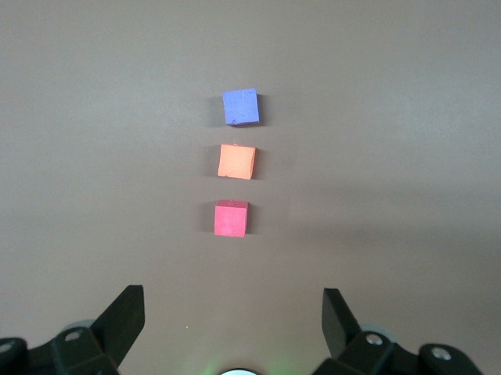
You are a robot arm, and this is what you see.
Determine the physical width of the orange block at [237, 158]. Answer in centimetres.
About 6.3 cm.
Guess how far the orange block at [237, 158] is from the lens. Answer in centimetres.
Estimated at 56.9 cm.
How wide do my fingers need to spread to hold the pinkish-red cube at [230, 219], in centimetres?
It measures about 6.1 cm.
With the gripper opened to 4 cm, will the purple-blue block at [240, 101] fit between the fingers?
Nope
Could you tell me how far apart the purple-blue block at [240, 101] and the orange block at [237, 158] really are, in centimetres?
Roughly 10.3 cm in a straight line.
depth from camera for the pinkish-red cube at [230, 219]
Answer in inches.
It's roughly 23.2 in from the lens.
